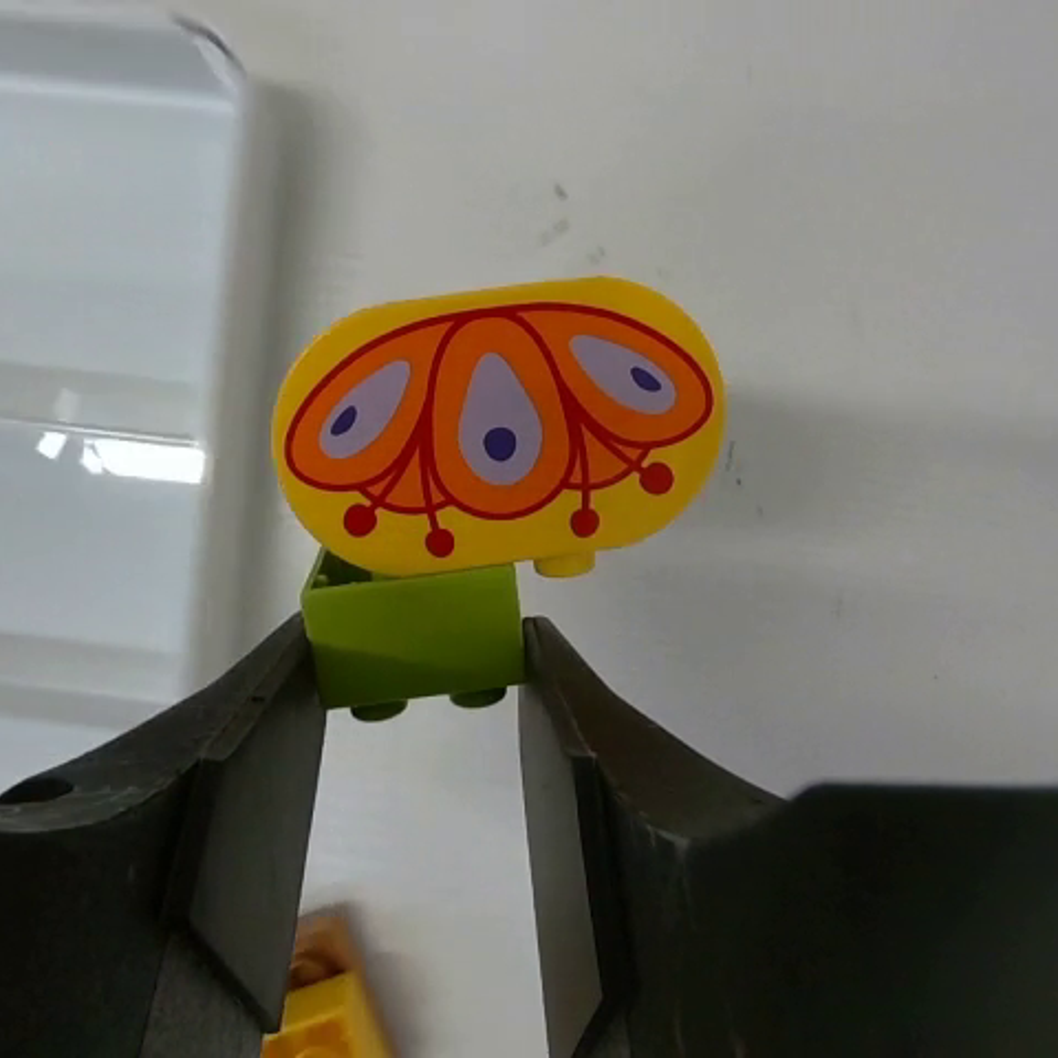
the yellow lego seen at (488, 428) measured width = 3.8 cm
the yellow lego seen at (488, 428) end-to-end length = 6.3 cm
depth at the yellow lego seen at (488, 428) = 12.1 cm
